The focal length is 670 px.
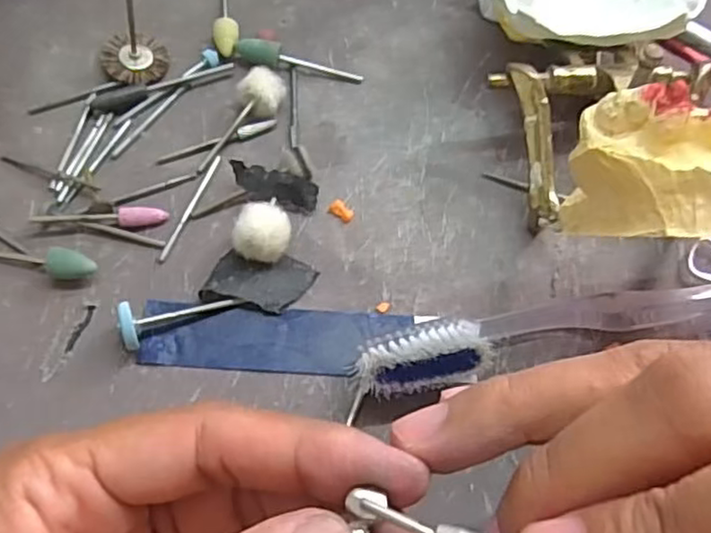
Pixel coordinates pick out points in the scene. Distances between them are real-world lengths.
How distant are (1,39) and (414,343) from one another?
7.80 inches

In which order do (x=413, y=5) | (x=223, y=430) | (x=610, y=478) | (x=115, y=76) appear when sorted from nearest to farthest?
(x=610, y=478) → (x=223, y=430) → (x=115, y=76) → (x=413, y=5)

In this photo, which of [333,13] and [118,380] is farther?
[333,13]

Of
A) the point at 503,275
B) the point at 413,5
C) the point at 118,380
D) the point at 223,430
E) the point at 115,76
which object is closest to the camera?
the point at 223,430

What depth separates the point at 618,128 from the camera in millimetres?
165

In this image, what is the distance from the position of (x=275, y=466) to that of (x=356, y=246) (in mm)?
106

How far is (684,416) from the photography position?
103 mm

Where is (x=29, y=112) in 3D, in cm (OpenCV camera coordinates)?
(-12.1, -5.7, 24.4)

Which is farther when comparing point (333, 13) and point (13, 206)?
point (333, 13)

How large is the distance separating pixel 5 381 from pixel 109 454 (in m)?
0.09

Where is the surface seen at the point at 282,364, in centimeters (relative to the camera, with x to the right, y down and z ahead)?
(-2.2, 3.0, 20.3)

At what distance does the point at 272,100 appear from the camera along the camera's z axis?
9.36 inches

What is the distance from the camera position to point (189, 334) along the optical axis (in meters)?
0.21

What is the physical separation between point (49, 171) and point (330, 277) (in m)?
0.11

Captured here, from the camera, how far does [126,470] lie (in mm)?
131

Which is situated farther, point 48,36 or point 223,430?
point 48,36

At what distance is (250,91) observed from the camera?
0.24m

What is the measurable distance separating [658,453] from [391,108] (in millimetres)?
173

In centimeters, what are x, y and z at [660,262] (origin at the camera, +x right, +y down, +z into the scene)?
(10.0, -0.1, 22.4)

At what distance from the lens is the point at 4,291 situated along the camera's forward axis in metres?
0.21

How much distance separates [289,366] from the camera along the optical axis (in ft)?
0.67

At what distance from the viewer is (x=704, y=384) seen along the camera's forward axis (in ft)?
0.34

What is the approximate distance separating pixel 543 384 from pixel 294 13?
0.20m
